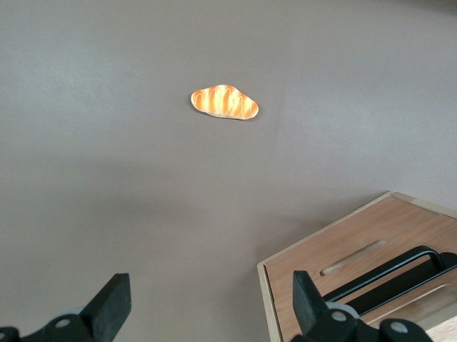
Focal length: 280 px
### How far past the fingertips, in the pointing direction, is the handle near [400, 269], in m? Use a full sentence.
Measured along the approach axis, the fingertips are short of the handle near [400, 269] by 0.184 metres.

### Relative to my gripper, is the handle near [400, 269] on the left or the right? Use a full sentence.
Measured against the claw, the handle near [400, 269] lies right.

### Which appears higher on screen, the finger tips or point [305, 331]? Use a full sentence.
In the picture, the finger tips appear higher than point [305, 331].

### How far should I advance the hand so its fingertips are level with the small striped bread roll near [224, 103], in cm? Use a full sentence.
The along-axis distance from the fingertips to the small striped bread roll near [224, 103] works out to 39.3 centimetres.

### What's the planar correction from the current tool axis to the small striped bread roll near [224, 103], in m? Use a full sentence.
To center the small striped bread roll near [224, 103] on the tool axis, the gripper moves 0.003 metres to the right and 0.126 metres up.

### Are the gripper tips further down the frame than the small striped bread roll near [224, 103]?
Yes.

